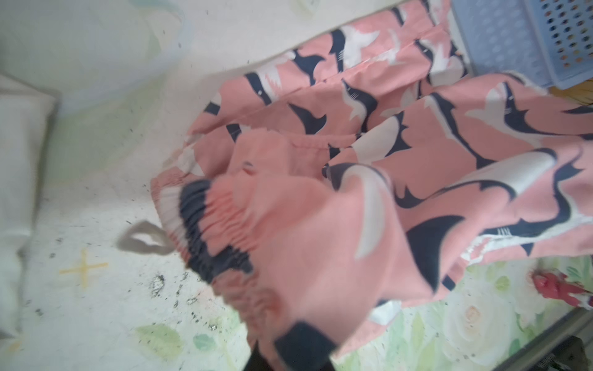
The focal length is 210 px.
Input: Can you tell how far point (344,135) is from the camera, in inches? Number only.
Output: 9.4
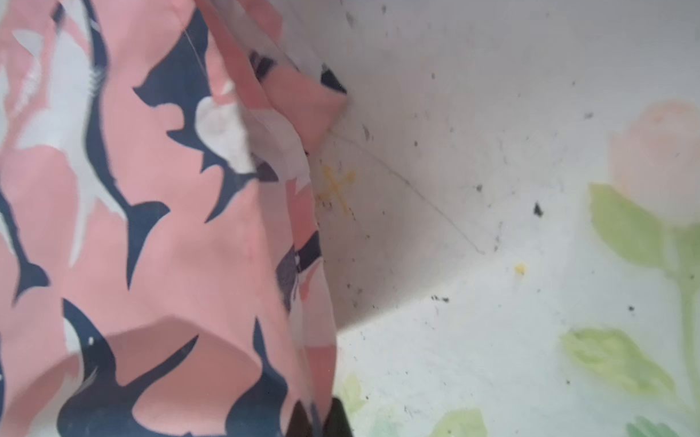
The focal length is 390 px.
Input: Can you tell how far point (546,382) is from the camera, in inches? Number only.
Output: 7.5
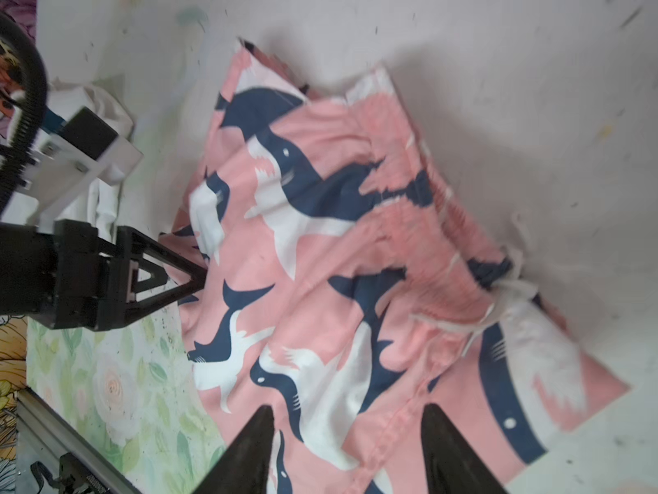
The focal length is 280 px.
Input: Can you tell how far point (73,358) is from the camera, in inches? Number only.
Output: 17.1
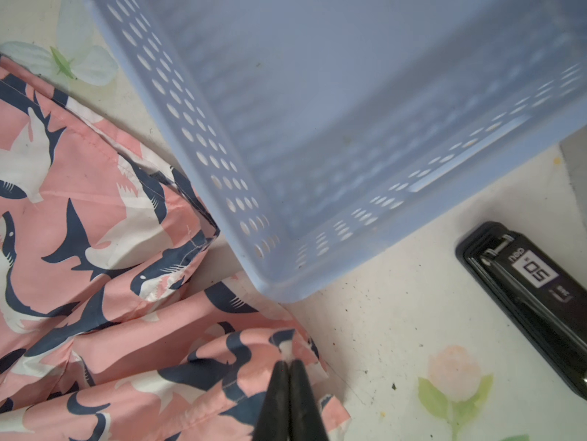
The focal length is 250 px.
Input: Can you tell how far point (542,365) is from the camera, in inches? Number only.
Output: 7.6
